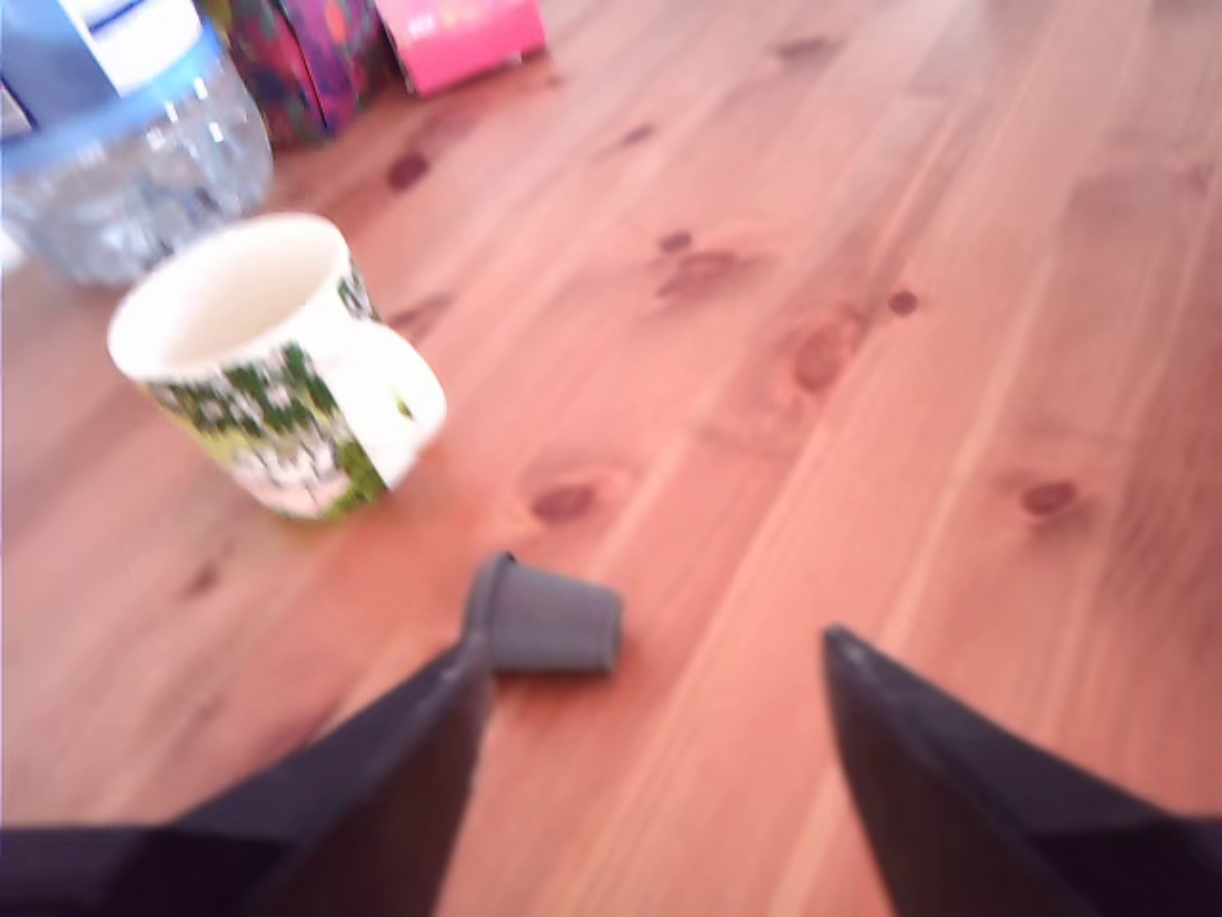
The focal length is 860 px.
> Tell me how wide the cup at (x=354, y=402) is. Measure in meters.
0.072 m
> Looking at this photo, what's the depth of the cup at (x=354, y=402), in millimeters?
Around 294 mm.
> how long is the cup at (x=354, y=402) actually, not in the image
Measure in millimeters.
About 110 mm, I think.
